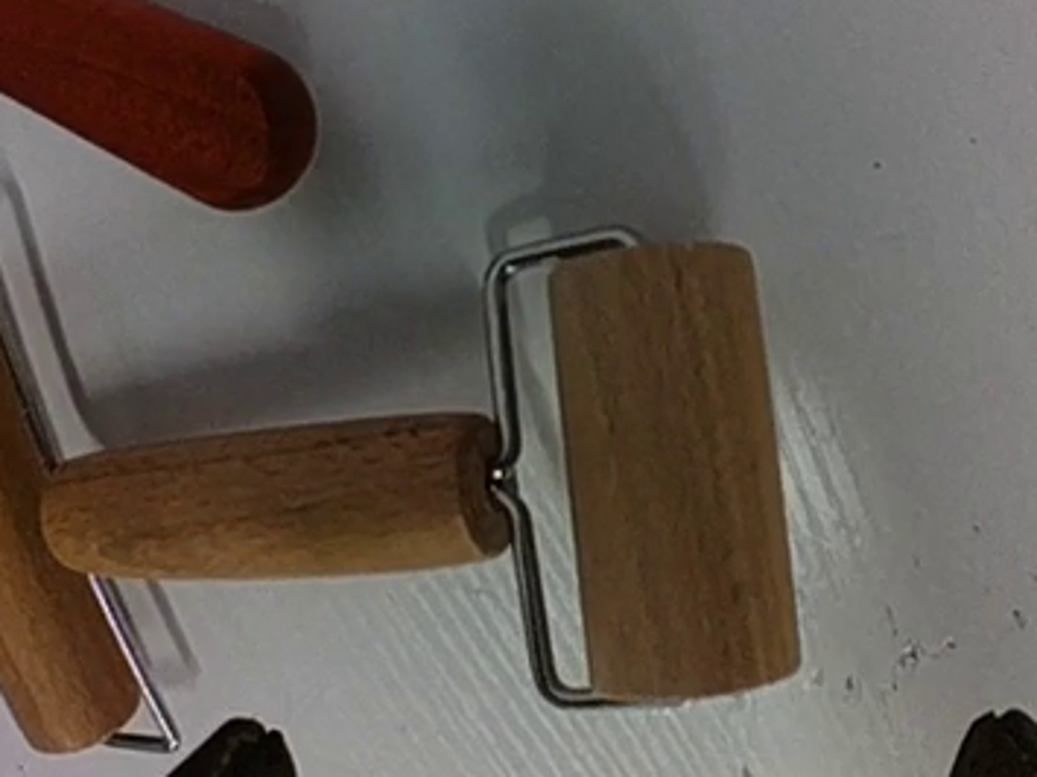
Q: Suppose the robot is aiming for the thick roller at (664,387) but is positioned above the red handle by mistake. To fix this, should it move right or left?
A: Right.
Q: Seen from the camera, does reaching the thick roller from its right put the hand between the red handle and the thick roller?
A: No.
